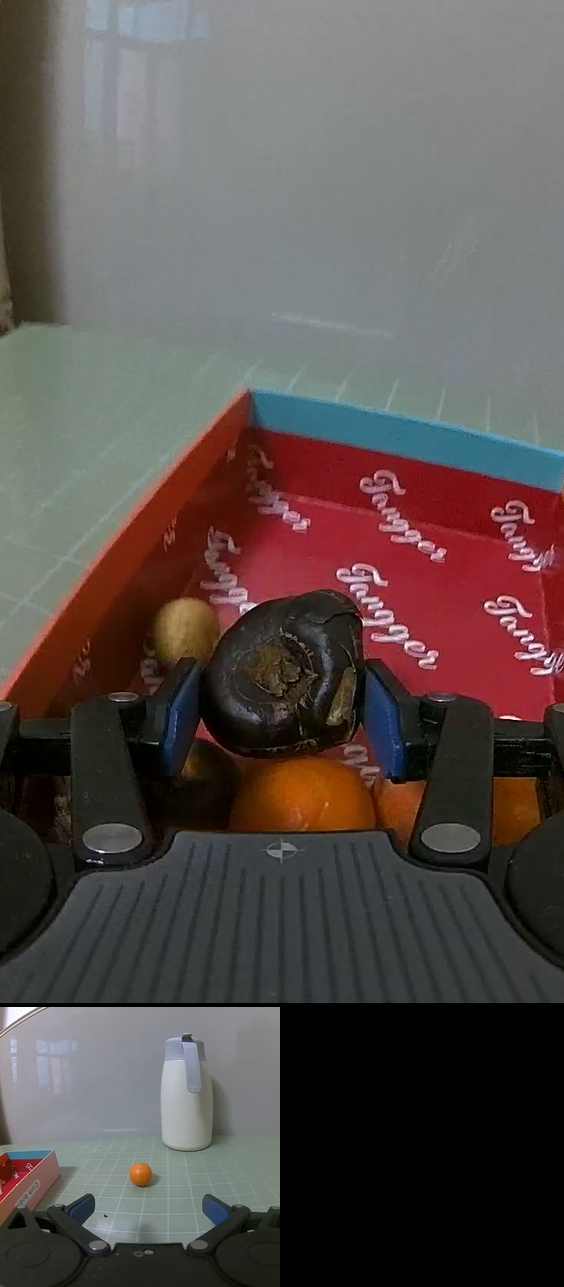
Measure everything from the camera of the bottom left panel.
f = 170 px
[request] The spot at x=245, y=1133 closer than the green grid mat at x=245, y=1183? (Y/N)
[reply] N
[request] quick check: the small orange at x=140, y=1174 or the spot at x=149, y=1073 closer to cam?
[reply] small orange at x=140, y=1174
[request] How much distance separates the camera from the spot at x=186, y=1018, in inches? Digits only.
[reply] 14.9
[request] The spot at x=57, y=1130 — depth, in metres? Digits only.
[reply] 0.581
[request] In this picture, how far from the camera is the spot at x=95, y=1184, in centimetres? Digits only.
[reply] 30.3
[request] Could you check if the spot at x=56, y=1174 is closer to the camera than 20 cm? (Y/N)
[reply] N
